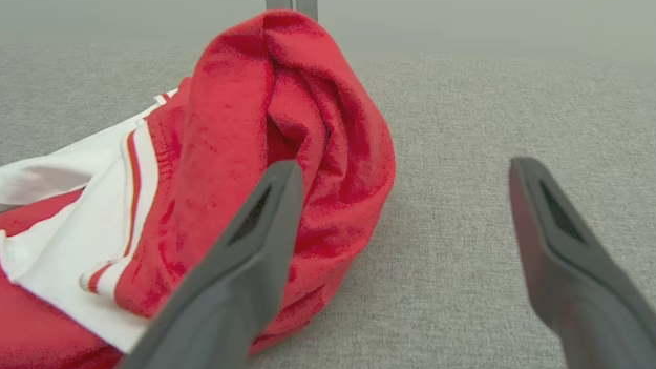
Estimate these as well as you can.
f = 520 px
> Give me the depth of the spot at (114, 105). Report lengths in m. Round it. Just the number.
0.36
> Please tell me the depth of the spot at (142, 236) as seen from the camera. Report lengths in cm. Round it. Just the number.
20
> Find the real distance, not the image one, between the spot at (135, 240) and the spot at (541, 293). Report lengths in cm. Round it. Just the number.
16
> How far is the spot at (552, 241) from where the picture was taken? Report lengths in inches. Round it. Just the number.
3
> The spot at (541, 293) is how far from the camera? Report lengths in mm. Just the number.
84
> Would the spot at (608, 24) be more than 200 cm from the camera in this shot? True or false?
False
